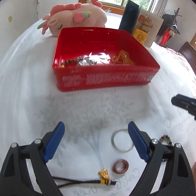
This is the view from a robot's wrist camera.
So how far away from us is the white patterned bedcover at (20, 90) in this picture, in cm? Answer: 17.5cm
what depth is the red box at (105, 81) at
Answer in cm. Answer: 19.0cm
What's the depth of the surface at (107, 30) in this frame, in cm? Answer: 28.5cm
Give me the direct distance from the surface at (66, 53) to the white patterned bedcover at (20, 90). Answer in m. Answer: 0.181m
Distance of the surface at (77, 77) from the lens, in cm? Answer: 16.3cm
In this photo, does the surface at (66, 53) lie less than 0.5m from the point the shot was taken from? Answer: Yes
